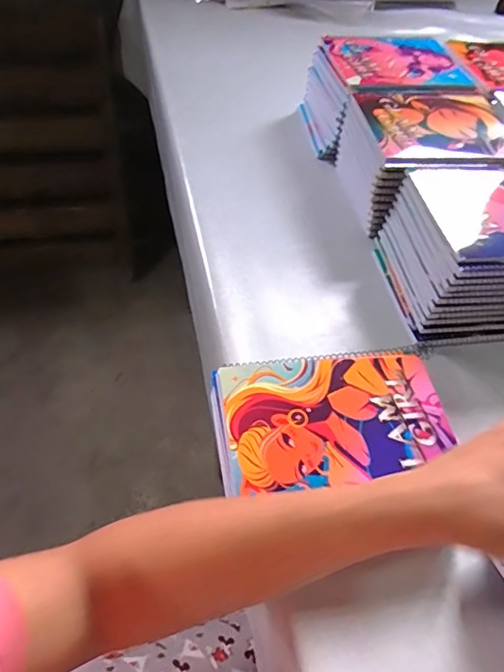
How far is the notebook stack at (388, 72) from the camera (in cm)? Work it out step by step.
Edge pixels: (305, 88), (476, 88)
True size ≈ 26.8 cm
Size in the image = 476 − 305 = 171 px
Focal length ≈ 500 px
Distance from the camera = focal length × true size ÷ size in the image = 500 × 26.8 ÷ 171 = 78.4 cm
